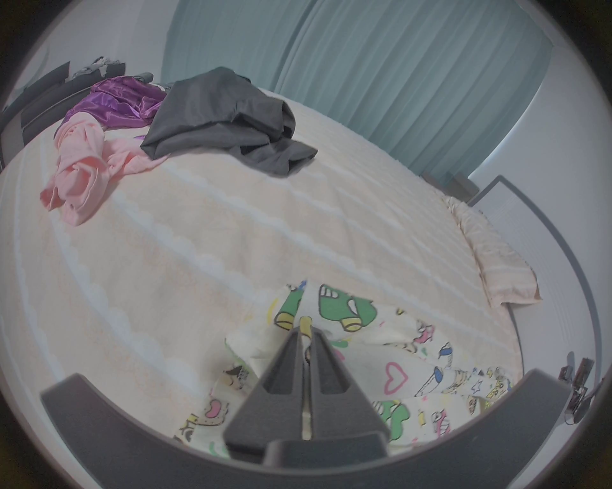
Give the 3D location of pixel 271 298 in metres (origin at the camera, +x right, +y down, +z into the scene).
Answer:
(-0.027, 0.043, 0.127)

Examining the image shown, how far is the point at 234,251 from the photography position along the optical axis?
138mm

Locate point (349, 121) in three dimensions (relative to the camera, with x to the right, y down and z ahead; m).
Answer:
(0.341, -0.949, 1.067)

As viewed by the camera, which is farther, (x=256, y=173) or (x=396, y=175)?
(x=396, y=175)

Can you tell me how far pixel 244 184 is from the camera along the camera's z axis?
0.194 meters

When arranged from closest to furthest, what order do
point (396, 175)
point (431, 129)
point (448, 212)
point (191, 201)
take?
point (191, 201)
point (396, 175)
point (448, 212)
point (431, 129)

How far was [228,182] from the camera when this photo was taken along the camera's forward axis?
18.6 cm

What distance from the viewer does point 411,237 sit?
11.67 inches

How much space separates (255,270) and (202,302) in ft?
0.160

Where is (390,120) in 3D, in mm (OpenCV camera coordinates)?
(644, -937, 975)

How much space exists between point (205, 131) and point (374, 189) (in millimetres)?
351

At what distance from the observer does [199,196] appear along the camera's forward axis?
0.158 m

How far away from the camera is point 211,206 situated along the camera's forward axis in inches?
6.14

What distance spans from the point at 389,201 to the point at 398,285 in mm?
230

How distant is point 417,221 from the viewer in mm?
369

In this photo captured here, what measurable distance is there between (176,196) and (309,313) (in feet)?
0.573

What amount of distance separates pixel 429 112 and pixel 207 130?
1.491m

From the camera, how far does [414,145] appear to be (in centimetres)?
104.8

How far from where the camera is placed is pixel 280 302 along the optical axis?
123mm

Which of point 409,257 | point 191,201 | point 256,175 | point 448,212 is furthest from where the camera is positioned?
point 448,212

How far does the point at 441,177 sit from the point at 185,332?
184.6 centimetres

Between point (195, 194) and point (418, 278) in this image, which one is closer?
point (195, 194)

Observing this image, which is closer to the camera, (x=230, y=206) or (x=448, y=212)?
(x=230, y=206)
